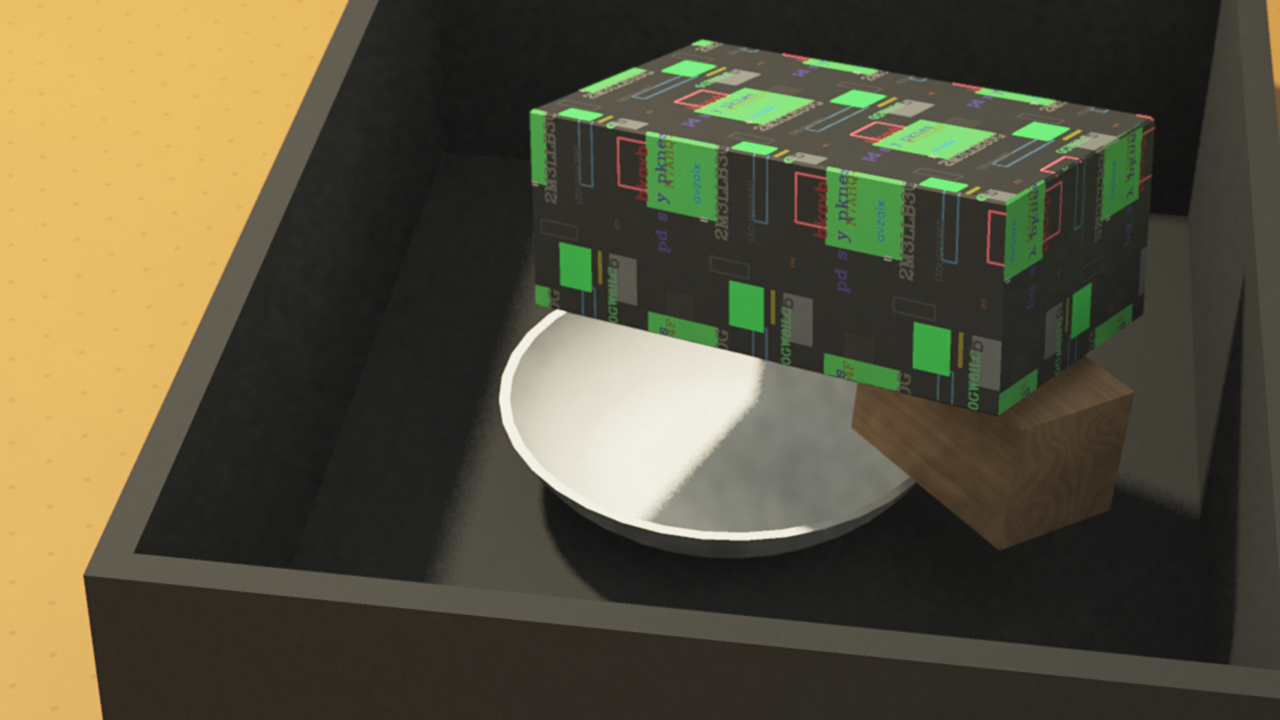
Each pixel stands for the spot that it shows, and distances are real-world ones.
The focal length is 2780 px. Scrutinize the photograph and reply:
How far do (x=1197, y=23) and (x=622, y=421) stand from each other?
25.5 centimetres

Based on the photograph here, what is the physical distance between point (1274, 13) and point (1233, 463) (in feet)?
1.336

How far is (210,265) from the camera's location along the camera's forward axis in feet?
3.287

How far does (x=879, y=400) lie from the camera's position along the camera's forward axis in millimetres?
849

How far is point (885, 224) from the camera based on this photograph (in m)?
0.767

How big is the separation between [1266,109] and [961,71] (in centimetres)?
16.5

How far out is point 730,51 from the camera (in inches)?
34.76

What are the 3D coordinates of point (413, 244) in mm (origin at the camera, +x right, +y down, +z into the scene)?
(-82, -42, 1009)

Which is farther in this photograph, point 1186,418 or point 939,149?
point 1186,418

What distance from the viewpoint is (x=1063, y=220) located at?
2.540 ft

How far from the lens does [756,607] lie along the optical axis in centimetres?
85.1

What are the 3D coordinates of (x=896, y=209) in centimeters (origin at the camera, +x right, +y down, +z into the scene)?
(7.0, -4.1, 76.3)

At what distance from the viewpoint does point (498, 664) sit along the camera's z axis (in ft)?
2.225

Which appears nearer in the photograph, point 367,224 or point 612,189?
point 612,189

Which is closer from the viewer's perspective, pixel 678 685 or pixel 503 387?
pixel 678 685

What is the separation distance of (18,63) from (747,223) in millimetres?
434

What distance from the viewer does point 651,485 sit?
0.892 meters
